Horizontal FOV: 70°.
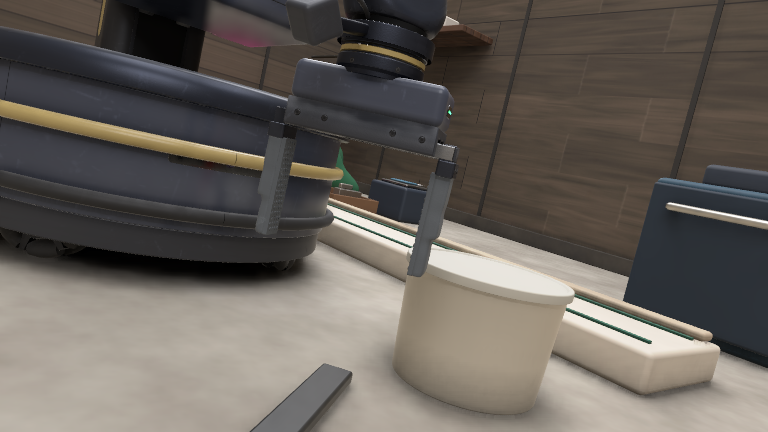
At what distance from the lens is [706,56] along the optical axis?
182.9 cm

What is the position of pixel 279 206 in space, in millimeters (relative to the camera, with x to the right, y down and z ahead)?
(-80, -7, 421)

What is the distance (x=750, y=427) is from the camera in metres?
0.626

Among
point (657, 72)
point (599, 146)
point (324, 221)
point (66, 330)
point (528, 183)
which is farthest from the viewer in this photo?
point (528, 183)

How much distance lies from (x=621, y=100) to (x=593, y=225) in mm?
478

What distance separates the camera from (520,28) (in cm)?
245.2

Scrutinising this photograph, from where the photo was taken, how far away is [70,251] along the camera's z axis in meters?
0.665

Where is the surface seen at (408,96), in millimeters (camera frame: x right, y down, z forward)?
(16, -80, 368)

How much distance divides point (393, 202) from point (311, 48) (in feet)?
5.356

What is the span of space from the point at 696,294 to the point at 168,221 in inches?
37.03

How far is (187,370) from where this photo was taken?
1.473 feet

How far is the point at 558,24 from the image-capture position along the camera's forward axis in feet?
7.543

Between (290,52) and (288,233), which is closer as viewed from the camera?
(288,233)

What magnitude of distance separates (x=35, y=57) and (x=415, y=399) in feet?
1.723

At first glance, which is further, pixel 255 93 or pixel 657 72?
pixel 657 72

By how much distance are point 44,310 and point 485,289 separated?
1.320ft

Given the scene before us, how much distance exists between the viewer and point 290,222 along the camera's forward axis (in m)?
0.734

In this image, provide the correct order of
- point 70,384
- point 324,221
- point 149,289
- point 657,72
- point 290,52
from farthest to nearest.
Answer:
1. point 290,52
2. point 657,72
3. point 324,221
4. point 149,289
5. point 70,384

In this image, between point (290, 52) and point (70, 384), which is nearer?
point (70, 384)

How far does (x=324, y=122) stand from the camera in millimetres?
384

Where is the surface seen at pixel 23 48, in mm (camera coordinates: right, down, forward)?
(-382, -177, 579)

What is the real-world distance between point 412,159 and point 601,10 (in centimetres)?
115.2

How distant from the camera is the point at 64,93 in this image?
59.4 centimetres
